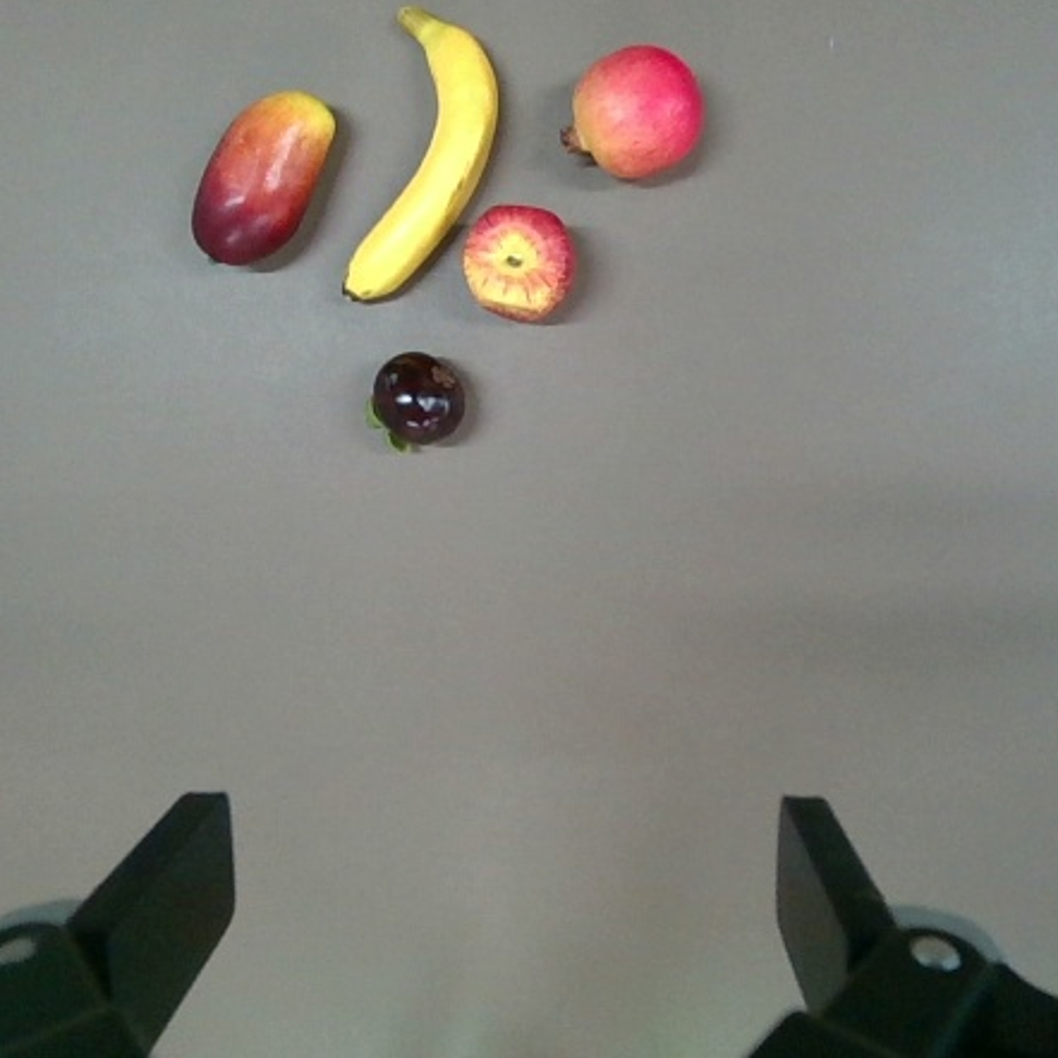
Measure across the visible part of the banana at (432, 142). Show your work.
Real span ≈ 16.3 cm
Edges: (404, 283), (456, 27)
Span in pixels = √((456 − 404)² + (283 − 27)²) = 261 px
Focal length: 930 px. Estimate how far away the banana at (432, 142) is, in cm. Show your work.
Depth = focal length × real span ÷ span in pixels = 930 × 16.3 ÷ 261 = 58.1 cm
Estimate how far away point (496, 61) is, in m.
0.61
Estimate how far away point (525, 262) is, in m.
0.56
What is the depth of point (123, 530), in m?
0.67
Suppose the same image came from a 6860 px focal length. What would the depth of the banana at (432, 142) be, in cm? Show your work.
Depth = focal length × real span ÷ span in pixels = 6860 × 16.3 ÷ 261 = 428.4 cm
